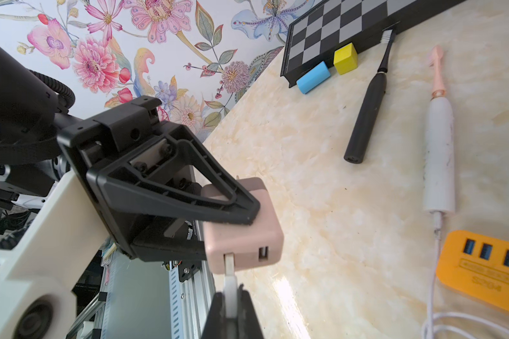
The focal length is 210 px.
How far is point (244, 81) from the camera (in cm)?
66.2
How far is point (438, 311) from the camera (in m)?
0.202
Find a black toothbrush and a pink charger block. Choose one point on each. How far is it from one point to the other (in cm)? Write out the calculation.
Black toothbrush: pixel (372, 100), depth ≈ 30.6 cm
Pink charger block: pixel (255, 242), depth ≈ 9.9 cm
Difference in the image plane ≈ 23.6 cm
Depth difference = 30.6 - 9.9 = 20.7 cm
Distance = √(difference in the image plane² + depth difference²) = √(23.6² + 20.7²) = 31.4 cm
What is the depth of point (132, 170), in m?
0.109
